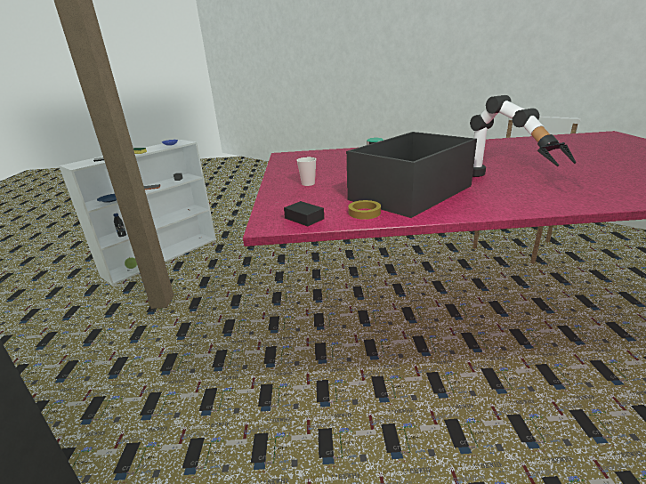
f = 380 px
Can you tell me which is farther away, the box at (303, 213) or the cup at (307, 170)?
cup
How far away from the viewer does point (537, 130) sit (m)? Round it. Leave out the unit.
1.2
Measure the box at (303, 213) to point (488, 154), straight line. (in m) Round it. Leave out the unit.
1.1
I want to know how far point (488, 154) is from the camera. (in m) Round it. Leave out the unit.
1.8
